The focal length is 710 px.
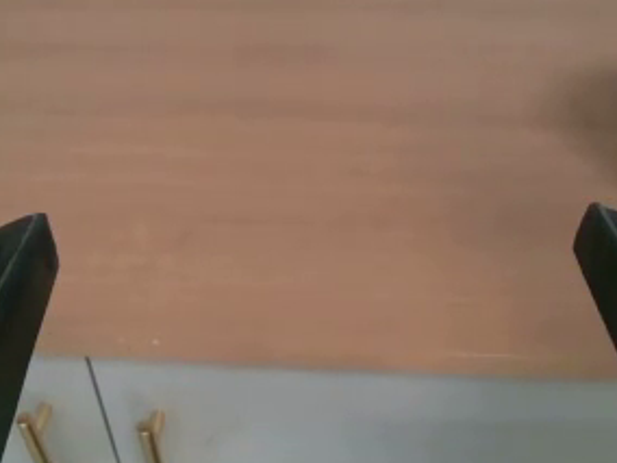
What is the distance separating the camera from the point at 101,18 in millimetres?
697

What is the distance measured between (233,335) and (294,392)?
0.05 m

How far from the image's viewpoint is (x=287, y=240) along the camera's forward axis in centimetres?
45.5

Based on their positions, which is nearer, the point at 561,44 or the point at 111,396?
the point at 111,396

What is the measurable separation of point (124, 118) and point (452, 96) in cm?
27.0

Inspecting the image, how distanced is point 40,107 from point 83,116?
40mm

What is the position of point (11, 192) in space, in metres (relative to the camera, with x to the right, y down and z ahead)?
(-0.210, -0.028, 0.484)

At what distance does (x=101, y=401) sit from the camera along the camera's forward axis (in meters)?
0.42

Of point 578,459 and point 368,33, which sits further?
point 368,33

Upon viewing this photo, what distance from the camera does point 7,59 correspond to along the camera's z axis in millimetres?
628

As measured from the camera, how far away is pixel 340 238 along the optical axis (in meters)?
0.46

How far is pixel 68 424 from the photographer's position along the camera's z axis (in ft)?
1.45

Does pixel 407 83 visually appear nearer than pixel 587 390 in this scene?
No

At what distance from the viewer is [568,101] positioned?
596mm

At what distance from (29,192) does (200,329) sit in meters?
0.18

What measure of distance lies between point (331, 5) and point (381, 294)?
1.341ft

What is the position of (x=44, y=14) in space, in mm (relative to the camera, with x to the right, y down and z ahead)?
(-269, -221, 703)

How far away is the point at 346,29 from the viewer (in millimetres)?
690

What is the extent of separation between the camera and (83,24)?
26.91 inches

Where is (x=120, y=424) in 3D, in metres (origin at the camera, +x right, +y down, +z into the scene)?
(-0.122, 0.124, 0.439)

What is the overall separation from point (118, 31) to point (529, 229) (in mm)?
434
